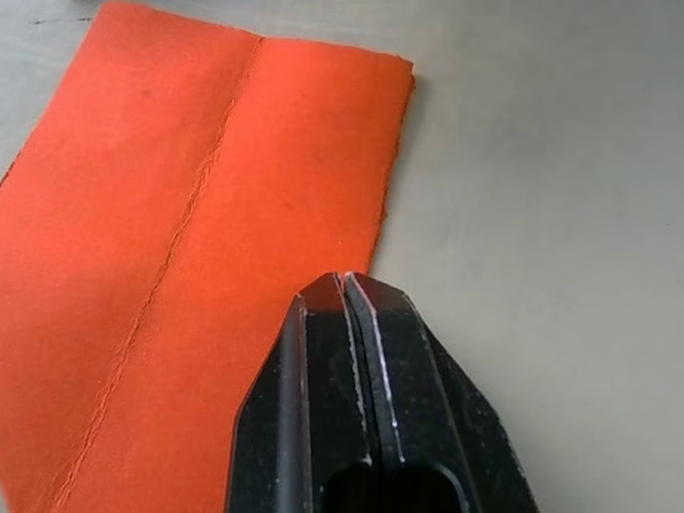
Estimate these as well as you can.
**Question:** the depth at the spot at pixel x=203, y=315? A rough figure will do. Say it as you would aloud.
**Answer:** ten centimetres

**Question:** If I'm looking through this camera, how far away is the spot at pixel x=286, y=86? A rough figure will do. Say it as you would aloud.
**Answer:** thirteen centimetres

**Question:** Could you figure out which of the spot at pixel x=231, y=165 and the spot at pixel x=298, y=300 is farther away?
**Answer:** the spot at pixel x=231, y=165

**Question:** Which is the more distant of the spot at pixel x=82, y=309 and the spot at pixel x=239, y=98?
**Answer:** the spot at pixel x=239, y=98

